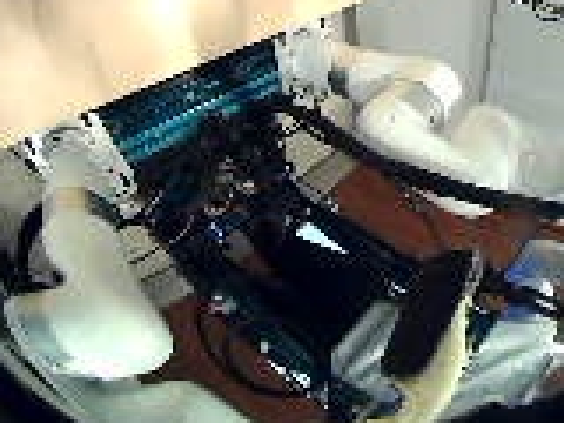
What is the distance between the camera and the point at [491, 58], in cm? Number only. 77.7
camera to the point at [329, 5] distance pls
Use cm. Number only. 38.4
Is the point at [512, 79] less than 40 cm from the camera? Nope.
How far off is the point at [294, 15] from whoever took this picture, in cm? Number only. 36.4
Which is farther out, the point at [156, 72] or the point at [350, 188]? point at [350, 188]
